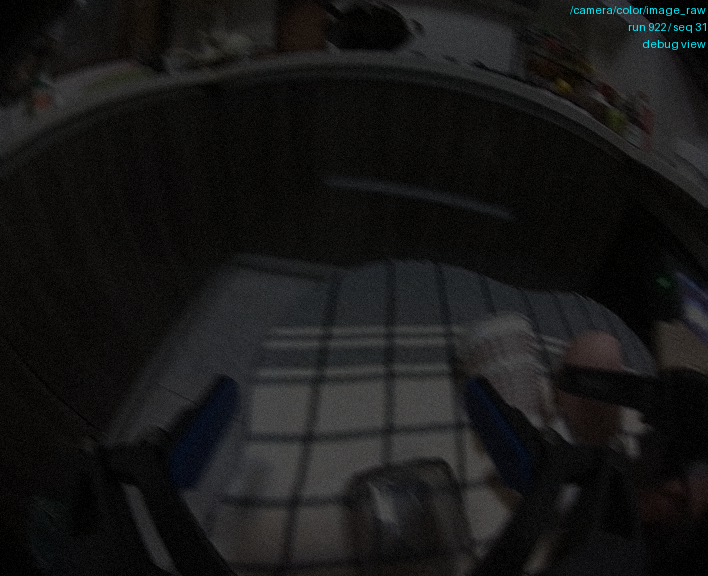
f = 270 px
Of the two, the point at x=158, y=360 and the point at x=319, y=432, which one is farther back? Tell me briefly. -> Farther: the point at x=158, y=360
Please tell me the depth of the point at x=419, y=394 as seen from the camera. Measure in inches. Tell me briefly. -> Estimated at 8.6 inches.
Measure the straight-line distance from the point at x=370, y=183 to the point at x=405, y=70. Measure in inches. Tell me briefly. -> Around 14.4 inches, point to point.
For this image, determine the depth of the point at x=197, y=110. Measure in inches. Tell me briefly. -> 22.6 inches, roughly.
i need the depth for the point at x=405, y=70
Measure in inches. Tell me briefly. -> Roughly 19.9 inches.
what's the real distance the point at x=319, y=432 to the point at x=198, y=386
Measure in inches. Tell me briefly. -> Estimated: 27.7 inches.
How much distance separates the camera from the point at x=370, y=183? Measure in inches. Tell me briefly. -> 30.1 inches from the camera.
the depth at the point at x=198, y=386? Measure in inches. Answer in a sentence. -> The depth is 28.0 inches.
